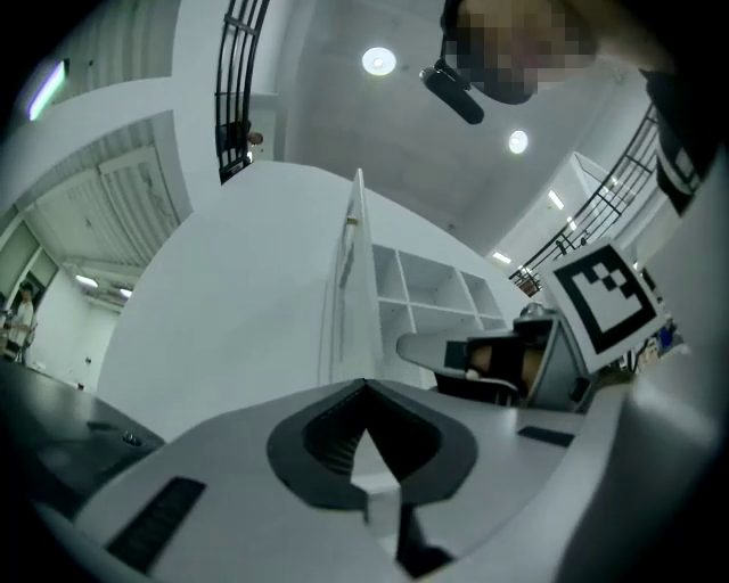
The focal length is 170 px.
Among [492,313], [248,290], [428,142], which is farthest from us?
[428,142]

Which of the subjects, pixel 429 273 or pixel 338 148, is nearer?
pixel 429 273

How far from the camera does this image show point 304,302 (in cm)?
77.9

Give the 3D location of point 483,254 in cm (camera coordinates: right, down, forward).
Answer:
(400.0, -132.0, 496.9)

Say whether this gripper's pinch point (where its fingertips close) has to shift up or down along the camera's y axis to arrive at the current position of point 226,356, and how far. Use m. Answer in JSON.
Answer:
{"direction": "down", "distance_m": 0.192}

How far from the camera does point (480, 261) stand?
180.4 centimetres

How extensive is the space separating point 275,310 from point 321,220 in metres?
0.800

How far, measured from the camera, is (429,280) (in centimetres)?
100.8

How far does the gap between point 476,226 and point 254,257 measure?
19.815ft

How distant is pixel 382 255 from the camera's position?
0.829 metres

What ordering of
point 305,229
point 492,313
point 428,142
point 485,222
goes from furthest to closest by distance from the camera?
point 485,222, point 428,142, point 305,229, point 492,313

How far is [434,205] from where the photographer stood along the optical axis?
453.3 cm

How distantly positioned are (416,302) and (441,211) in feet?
16.108

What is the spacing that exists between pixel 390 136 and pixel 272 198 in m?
3.791

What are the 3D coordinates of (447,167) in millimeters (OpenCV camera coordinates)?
(2193, -3306, 3643)

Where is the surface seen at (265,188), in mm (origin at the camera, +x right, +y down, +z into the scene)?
(-883, -964, 1300)

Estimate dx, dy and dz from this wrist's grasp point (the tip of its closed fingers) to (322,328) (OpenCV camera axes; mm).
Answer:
(-182, 96, 615)

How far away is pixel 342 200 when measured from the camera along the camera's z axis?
1503 mm

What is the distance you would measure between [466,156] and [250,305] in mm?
5442

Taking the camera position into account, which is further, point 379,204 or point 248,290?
point 379,204

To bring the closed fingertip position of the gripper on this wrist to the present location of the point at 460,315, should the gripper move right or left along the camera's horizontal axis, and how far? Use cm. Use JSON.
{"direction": "right", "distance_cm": 45.1}

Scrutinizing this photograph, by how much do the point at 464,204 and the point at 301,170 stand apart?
185.45 inches

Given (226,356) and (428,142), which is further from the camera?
(428,142)

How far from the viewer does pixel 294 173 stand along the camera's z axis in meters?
1.654

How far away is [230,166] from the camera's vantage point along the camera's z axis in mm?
1386

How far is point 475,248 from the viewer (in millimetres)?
5160

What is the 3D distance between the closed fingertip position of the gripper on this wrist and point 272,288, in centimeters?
79.3
